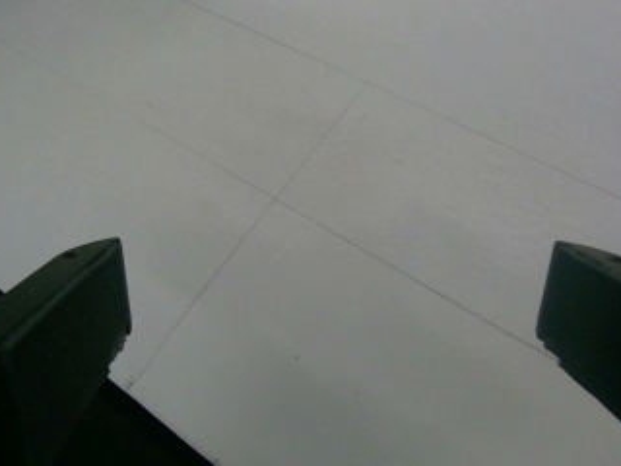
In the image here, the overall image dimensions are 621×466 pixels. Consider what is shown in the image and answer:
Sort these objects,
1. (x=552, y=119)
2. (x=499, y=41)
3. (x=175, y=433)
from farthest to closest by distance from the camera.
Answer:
(x=499, y=41) → (x=552, y=119) → (x=175, y=433)

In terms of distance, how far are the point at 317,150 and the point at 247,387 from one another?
124mm

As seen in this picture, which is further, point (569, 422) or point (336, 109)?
point (336, 109)

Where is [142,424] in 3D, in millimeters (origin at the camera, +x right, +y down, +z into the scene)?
(-70, 79, 170)

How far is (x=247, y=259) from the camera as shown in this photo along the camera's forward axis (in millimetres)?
199

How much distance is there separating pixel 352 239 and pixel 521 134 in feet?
0.37

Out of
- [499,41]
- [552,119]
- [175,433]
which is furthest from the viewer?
[499,41]

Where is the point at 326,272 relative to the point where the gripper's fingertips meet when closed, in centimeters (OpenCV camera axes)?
(0.4, 1.0, 8.5)

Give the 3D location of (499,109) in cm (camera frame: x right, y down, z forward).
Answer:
(10.5, -6.9, 23.9)

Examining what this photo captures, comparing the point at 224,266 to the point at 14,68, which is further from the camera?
the point at 14,68

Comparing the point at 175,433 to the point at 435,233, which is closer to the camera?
the point at 175,433

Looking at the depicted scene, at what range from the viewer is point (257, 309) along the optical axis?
189mm

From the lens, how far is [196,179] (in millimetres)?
217

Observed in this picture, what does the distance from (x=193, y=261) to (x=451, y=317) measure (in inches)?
4.77

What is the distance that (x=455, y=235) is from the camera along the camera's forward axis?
206mm

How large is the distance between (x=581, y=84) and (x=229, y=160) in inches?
8.10

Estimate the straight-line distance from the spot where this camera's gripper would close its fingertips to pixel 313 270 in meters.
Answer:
0.09

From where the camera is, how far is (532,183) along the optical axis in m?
0.22

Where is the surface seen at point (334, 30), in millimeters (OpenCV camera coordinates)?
(15, -127, 265)

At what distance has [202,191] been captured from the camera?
214mm

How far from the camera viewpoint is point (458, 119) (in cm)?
23.6

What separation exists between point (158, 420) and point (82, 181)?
12.8 centimetres

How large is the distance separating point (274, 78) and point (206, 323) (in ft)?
0.48

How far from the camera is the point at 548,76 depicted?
25.1cm

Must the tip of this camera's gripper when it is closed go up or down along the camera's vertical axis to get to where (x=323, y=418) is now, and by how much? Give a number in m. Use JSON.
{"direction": "down", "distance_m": 0.067}

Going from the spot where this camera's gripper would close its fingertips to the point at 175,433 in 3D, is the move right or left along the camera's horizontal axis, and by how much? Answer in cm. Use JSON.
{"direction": "left", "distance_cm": 5.9}

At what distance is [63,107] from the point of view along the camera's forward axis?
23.7 cm
